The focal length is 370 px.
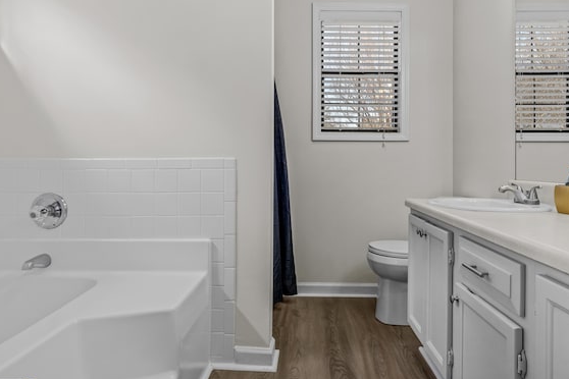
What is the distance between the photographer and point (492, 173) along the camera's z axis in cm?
220

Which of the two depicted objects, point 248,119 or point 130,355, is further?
point 248,119

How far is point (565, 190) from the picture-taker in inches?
55.3

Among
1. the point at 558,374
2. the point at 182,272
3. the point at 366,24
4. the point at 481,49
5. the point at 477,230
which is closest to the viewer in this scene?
the point at 558,374

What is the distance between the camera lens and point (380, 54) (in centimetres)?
278

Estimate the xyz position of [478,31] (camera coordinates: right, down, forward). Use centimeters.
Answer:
(127, -103, 234)

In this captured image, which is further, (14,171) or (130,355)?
(14,171)

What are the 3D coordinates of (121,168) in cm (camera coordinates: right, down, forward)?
(-79, -10, 183)

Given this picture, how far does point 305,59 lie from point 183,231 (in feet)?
5.48

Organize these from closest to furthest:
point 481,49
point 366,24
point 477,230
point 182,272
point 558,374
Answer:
point 558,374, point 477,230, point 182,272, point 481,49, point 366,24

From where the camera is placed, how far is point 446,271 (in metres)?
1.43

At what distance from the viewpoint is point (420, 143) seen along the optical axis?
9.12 ft

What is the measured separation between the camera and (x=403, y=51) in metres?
2.74

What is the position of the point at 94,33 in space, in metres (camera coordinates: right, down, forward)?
(-0.93, -0.77, 1.83)

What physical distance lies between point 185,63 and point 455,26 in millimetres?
2060

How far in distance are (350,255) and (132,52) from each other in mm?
1997

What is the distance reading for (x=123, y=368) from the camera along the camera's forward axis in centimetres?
124

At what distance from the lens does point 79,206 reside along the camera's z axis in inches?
72.4

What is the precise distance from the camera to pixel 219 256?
5.96ft

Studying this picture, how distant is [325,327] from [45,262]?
155cm

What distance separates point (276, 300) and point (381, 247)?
795 millimetres

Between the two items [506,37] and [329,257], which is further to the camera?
[329,257]

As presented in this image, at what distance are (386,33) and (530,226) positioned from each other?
2116 millimetres
